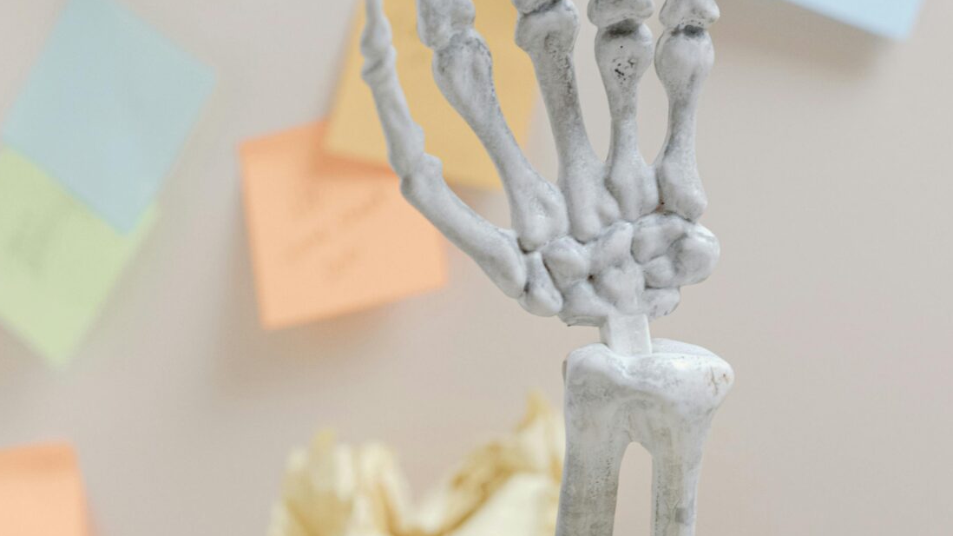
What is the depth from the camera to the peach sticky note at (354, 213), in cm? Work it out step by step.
Edges: (255, 284), (443, 239)
Actual size across the view ~ 10.1 cm
Size in pixels = sqrt((443 - 255)**2 + (284 - 239)**2) = 193 px
Focal length ~ 1540 px
Distance = focal length * actual size / size in pixels = 1540 * 10.1 / 193 = 80.6 cm
